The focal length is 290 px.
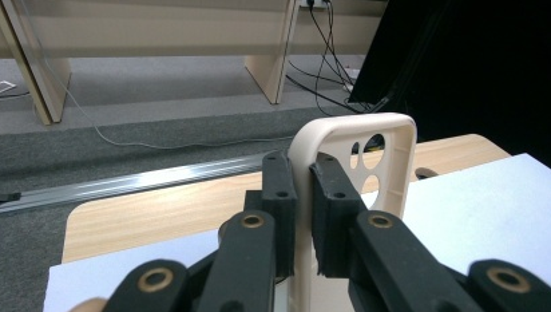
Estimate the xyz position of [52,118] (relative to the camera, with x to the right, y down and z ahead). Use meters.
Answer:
(-1.149, -0.193, 1.480)

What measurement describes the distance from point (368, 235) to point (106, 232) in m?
0.370

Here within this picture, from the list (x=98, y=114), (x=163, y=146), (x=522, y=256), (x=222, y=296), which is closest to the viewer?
(x=222, y=296)

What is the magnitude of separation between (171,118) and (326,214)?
169.2 cm

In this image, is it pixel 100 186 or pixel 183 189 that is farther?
pixel 100 186

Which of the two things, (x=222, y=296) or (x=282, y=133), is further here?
(x=282, y=133)

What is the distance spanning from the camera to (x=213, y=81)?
203.6 centimetres

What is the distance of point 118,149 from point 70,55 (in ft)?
1.558

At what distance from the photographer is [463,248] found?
384 millimetres

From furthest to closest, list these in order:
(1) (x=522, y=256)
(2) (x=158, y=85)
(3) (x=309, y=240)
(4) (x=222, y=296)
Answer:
(2) (x=158, y=85)
(1) (x=522, y=256)
(3) (x=309, y=240)
(4) (x=222, y=296)

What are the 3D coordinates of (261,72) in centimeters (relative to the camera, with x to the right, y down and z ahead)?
(-9.4, -56.0, 196.1)

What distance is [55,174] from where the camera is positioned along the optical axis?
1.244 m

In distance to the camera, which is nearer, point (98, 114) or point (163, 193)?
point (163, 193)

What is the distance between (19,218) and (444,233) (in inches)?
53.42

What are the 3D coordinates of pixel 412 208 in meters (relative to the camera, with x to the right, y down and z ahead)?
(0.201, 0.077, 0.425)

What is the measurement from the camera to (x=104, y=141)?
143.7cm

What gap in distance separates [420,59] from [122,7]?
1.357 meters

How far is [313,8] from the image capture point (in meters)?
1.503

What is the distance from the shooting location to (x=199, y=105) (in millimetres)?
1781

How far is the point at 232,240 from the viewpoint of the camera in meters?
0.065

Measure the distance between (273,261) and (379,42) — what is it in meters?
1.549

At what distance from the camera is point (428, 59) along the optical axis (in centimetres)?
132.6

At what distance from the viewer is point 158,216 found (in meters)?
0.377
